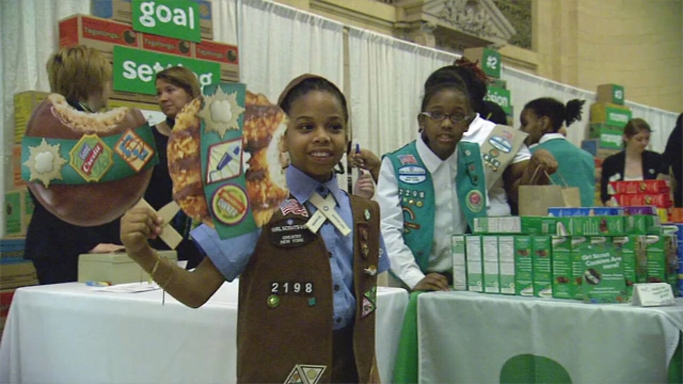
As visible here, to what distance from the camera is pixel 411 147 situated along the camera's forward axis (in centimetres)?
219

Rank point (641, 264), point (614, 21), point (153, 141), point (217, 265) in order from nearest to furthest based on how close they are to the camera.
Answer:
point (217, 265) → point (153, 141) → point (641, 264) → point (614, 21)

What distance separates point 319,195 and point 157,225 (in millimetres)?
322

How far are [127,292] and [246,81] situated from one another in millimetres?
3175

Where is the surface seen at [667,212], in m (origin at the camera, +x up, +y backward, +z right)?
(-0.07, -2.47, 1.19)

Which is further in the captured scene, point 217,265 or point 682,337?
point 682,337

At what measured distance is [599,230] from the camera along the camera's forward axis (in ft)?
5.82

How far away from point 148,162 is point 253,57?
3732 millimetres

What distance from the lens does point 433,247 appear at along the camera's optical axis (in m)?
2.16

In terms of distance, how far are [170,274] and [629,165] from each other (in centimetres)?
449

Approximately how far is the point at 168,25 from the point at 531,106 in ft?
6.87

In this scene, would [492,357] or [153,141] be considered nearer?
[153,141]

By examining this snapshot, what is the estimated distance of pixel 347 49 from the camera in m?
5.95

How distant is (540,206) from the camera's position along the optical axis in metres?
2.10

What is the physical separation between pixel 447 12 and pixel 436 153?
660 cm

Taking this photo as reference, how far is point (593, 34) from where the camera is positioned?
9109mm

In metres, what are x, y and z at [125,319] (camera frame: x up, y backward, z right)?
(-0.36, -1.92, -0.61)

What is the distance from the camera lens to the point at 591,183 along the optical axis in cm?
325

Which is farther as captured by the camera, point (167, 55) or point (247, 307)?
point (167, 55)

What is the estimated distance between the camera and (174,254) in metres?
2.08

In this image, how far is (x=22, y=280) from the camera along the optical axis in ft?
11.0

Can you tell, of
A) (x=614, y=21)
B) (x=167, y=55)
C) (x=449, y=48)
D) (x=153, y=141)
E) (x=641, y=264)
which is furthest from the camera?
(x=449, y=48)

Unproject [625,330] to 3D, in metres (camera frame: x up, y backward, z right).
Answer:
(-0.34, -1.69, 0.71)
